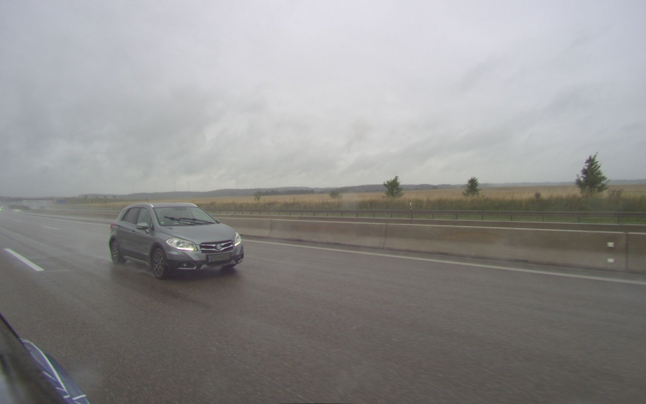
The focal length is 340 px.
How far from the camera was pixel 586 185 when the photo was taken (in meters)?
28.7

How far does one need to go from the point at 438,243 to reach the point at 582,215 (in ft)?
59.6

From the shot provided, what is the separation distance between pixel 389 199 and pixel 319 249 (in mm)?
26631

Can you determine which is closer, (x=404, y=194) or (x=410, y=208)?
(x=410, y=208)

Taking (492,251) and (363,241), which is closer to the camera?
(492,251)

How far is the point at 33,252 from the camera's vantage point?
1106cm

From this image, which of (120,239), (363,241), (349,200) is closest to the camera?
(120,239)

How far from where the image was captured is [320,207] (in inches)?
1623

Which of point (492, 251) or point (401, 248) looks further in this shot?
point (401, 248)

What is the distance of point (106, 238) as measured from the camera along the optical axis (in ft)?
29.4

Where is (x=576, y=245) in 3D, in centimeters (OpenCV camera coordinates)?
(608, 103, 791)

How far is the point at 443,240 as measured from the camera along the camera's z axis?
9.95m

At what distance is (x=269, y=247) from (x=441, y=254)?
548 centimetres

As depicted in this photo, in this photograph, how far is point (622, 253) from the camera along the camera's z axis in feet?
24.1

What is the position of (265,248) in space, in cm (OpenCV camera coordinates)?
(-177, 156, 1131)

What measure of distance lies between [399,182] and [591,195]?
19.7 meters

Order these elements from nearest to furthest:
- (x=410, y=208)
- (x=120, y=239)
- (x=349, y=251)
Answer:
(x=120, y=239) < (x=349, y=251) < (x=410, y=208)

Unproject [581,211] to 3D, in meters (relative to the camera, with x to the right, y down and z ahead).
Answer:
(19.00, 0.77, 24.19)

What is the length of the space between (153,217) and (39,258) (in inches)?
158

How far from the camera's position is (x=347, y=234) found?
1227 centimetres

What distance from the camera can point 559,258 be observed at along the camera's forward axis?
8.00 meters

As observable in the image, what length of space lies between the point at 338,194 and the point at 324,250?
38.5 metres

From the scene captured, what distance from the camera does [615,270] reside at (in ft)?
23.9
